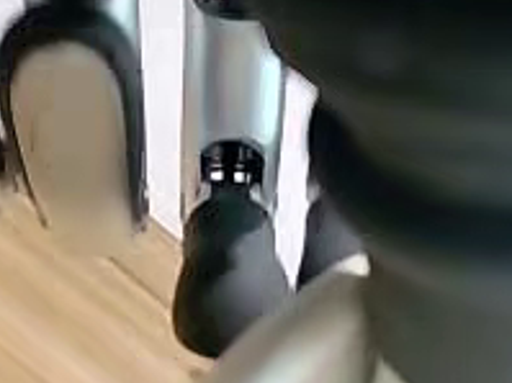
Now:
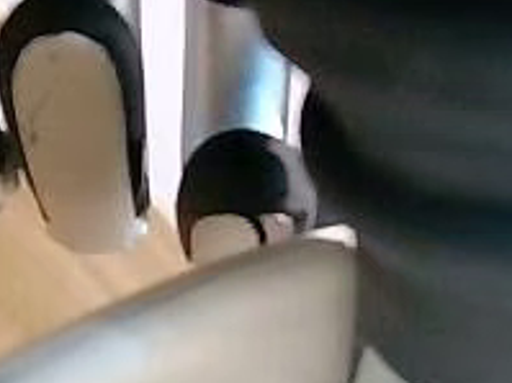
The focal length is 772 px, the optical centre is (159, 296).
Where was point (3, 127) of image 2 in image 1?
on the gripper
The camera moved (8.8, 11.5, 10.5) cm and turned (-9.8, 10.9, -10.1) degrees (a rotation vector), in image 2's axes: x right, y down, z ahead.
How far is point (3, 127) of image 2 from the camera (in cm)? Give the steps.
Same point in image 1: it moves with the camera, so can't triangulate
Estimated depth: about 10.4 cm
